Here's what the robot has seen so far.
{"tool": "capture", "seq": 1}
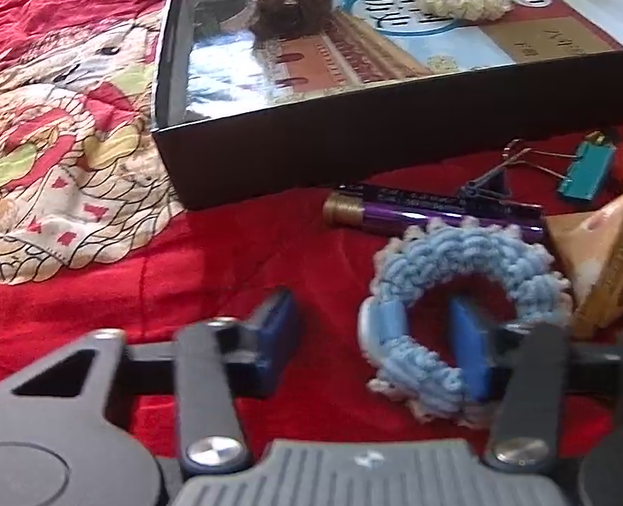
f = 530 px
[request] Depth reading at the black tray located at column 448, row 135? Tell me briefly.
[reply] Around 210 millimeters.
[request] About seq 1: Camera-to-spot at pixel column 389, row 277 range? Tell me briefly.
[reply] Depth: 150 millimeters.
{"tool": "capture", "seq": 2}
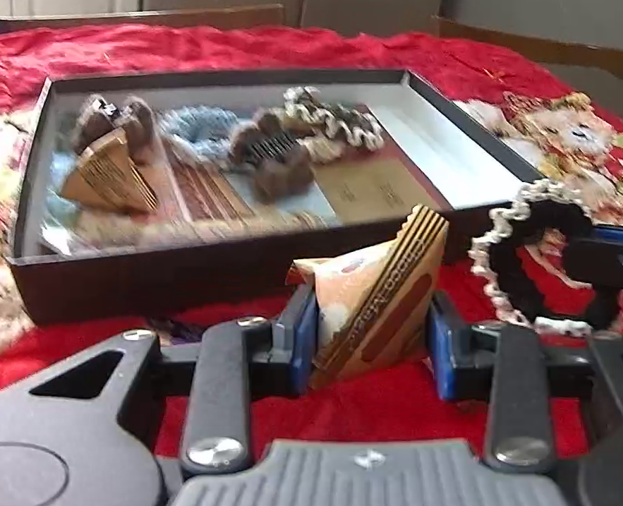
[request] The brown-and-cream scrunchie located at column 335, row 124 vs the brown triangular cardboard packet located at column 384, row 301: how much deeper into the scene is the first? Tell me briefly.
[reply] 226 millimeters farther.
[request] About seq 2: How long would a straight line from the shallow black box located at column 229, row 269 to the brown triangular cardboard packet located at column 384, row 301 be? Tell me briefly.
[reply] My estimate is 128 millimeters.
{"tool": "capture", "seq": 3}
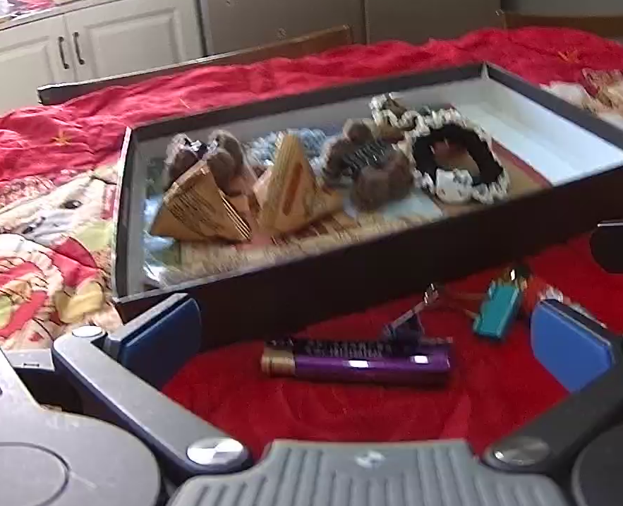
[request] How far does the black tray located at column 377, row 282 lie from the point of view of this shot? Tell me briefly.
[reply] Roughly 251 millimeters from the viewpoint.
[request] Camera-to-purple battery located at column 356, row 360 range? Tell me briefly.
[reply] About 221 millimeters from the camera.
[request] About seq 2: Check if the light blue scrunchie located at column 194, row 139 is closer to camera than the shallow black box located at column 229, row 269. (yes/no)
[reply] No.
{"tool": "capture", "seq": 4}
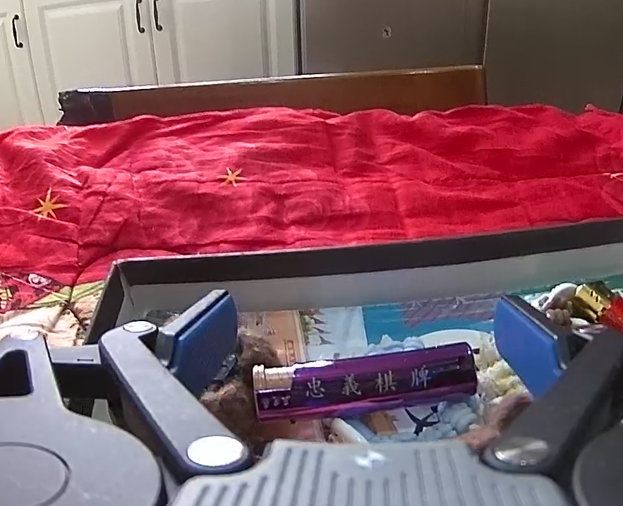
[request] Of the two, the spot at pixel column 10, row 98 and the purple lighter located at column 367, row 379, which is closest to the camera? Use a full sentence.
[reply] Pretty sure it's the purple lighter located at column 367, row 379.
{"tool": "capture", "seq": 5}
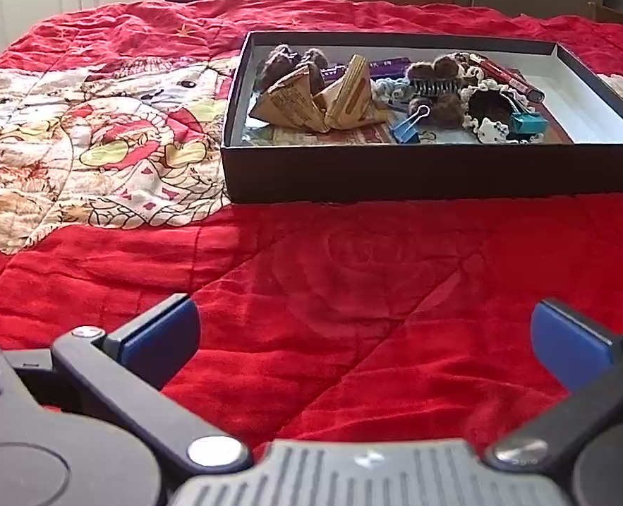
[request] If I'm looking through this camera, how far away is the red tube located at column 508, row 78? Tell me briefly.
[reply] It's about 408 millimeters away.
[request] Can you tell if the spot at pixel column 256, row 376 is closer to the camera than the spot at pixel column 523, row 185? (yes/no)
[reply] Yes.
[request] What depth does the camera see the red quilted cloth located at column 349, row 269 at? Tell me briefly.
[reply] About 287 millimeters.
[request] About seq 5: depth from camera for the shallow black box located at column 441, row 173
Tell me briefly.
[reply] It's roughly 322 millimeters from the lens.
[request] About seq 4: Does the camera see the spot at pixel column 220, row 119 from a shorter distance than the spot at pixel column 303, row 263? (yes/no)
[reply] No.
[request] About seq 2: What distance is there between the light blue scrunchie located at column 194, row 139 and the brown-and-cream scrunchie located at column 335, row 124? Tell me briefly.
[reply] They're about 100 millimeters apart.
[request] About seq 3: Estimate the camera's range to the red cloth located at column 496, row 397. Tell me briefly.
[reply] 204 millimeters.
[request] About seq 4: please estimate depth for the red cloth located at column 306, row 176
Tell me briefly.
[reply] 353 millimeters or so.
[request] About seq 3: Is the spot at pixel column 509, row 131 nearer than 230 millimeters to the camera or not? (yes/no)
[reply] No.
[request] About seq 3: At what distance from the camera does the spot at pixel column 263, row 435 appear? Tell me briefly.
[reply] Somewhere near 205 millimeters.
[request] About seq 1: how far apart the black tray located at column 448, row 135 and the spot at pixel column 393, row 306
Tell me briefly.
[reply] That's roughly 96 millimeters.
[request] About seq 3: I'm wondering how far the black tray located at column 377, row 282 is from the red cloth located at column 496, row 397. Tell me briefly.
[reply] roughly 81 millimeters
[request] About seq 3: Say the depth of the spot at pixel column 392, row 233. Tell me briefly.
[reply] Roughly 238 millimeters.
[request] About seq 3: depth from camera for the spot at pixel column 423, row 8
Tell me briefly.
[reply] The depth is 1403 millimeters.
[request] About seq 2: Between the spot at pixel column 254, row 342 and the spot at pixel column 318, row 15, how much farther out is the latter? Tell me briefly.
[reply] Just about 1304 millimeters.
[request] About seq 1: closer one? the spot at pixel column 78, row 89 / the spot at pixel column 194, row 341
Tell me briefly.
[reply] The spot at pixel column 194, row 341 is nearer.
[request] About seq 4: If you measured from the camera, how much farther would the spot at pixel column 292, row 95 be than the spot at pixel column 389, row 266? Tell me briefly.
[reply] By about 296 millimeters.
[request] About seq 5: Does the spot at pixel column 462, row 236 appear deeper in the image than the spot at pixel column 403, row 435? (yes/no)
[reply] Yes.
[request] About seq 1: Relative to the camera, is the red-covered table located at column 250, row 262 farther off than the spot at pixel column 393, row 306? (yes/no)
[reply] Yes.
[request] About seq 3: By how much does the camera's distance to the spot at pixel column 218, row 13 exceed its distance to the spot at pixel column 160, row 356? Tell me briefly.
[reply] by 1168 millimeters
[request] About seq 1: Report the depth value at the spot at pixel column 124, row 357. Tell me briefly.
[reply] 96 millimeters, roughly.
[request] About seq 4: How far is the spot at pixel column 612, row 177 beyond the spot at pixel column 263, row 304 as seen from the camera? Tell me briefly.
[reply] My estimate is 100 millimeters.
